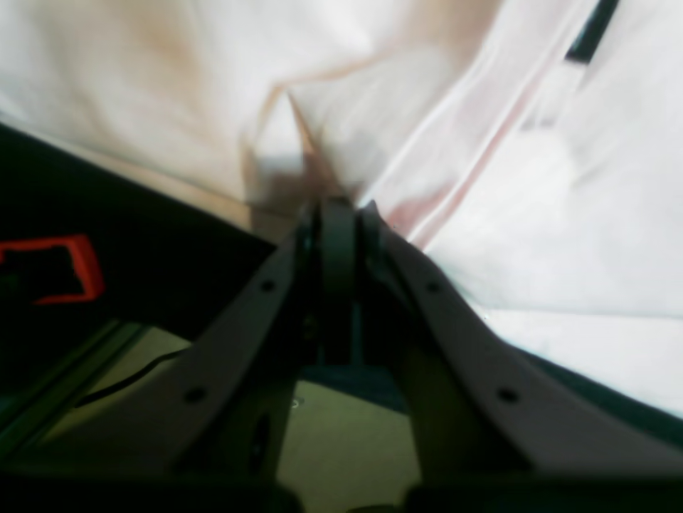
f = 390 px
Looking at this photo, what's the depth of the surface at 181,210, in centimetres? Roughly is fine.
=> around 15cm
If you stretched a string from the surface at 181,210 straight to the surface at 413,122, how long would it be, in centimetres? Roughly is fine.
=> around 9cm
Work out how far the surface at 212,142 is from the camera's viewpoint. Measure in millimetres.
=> around 135mm
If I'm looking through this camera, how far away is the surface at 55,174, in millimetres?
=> around 152mm
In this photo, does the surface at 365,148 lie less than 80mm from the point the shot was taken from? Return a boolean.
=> false
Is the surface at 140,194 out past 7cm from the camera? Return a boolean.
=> true
